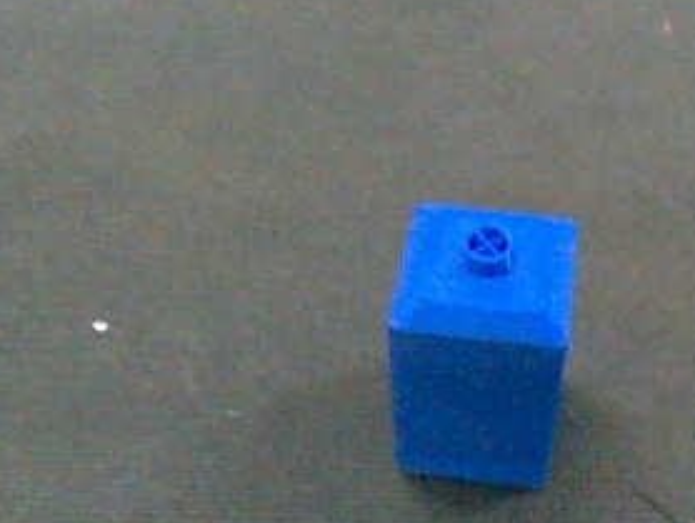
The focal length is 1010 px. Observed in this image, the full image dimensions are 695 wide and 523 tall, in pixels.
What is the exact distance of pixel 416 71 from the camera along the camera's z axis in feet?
1.435

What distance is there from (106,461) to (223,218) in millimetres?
107

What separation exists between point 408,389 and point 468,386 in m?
0.016

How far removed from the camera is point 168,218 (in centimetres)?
37.9

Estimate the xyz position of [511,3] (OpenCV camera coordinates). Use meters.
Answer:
(0.077, -0.121, 0.474)

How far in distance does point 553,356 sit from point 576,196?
0.146m

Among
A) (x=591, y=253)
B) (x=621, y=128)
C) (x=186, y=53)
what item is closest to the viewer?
(x=591, y=253)

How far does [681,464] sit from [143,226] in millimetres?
206

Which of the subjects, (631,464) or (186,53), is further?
(186,53)

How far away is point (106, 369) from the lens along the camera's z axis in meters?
0.330

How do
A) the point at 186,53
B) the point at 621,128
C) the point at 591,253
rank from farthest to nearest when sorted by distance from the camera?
the point at 186,53, the point at 621,128, the point at 591,253

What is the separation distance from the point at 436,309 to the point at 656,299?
0.122m

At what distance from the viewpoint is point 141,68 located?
45.0 centimetres

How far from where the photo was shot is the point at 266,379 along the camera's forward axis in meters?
0.321

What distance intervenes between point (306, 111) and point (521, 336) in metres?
0.207

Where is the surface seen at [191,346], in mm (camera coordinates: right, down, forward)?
(-49, 28, 333)

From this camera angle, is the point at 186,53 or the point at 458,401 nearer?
the point at 458,401

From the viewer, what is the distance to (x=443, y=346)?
0.245 metres

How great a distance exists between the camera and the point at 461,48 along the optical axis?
0.449 metres

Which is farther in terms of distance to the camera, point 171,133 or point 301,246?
point 171,133

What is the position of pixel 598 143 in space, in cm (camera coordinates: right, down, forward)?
(9.9, -4.7, 39.4)

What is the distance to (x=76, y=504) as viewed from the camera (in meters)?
0.295

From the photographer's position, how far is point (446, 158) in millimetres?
393
